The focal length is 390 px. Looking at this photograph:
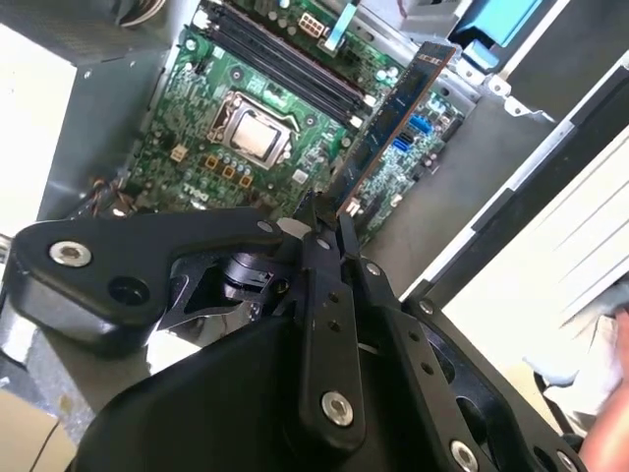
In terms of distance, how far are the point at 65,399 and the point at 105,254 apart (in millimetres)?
25

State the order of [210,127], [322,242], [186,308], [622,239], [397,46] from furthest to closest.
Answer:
[622,239] → [210,127] → [397,46] → [322,242] → [186,308]

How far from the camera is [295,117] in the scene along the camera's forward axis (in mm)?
357

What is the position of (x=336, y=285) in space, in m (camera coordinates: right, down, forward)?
(0.006, 0.013, 0.097)

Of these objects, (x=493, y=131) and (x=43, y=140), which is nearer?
(x=43, y=140)

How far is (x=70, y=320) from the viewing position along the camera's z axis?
63 millimetres

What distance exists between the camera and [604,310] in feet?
2.425

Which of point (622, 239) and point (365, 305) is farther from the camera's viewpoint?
point (622, 239)

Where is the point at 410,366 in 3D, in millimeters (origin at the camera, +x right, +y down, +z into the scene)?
(20, 27, 78)

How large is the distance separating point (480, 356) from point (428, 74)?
0.095m

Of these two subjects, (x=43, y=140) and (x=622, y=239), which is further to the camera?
(x=622, y=239)

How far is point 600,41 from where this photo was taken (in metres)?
0.236

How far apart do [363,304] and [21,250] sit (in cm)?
7.7

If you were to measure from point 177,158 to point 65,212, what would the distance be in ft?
0.358

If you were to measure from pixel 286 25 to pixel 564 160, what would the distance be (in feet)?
0.757

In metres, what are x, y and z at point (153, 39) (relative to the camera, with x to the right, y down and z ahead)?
(-0.134, -0.164, 0.324)

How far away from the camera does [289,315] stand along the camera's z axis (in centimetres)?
9.3

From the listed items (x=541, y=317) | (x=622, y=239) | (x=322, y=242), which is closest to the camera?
(x=322, y=242)

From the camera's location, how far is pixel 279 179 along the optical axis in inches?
15.28

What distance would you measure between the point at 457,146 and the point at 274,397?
1.078 feet

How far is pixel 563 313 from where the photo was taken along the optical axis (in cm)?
50.8

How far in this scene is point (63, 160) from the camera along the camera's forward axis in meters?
0.245

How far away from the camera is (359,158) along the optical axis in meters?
0.158
